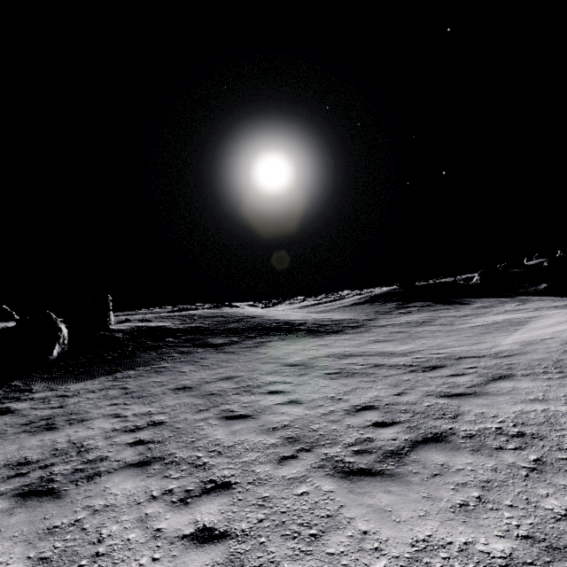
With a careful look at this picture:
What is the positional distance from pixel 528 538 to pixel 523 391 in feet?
15.7

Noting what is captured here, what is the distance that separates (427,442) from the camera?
17.1ft

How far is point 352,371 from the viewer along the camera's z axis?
10.8 metres

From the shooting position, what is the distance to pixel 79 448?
6.99 m

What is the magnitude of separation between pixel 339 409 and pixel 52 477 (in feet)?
21.1

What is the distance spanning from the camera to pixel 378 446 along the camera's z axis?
536 cm

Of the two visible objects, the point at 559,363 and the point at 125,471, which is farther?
the point at 559,363

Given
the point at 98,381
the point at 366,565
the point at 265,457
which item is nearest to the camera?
the point at 366,565

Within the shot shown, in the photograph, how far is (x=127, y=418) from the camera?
8.65 meters

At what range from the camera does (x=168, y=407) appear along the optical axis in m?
9.17

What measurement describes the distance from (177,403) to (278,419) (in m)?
4.10

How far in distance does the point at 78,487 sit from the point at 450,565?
6.10 meters

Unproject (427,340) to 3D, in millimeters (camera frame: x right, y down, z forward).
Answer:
(7367, 2924, 14508)

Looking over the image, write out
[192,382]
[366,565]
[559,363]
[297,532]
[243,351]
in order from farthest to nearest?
[243,351] > [192,382] > [559,363] > [297,532] > [366,565]

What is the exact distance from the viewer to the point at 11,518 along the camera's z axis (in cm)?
462

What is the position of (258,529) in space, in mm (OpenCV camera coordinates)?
(-331, 3220, 3713)

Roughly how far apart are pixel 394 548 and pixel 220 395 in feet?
24.7

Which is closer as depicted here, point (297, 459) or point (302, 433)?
point (297, 459)

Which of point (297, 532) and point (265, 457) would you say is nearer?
point (297, 532)

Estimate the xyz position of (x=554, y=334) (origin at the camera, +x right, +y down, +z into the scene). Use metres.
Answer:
(10.59, 1.99, 11.09)

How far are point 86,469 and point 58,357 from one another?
49.9 ft

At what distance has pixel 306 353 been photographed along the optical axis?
14633 mm

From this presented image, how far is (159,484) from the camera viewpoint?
5.07 m
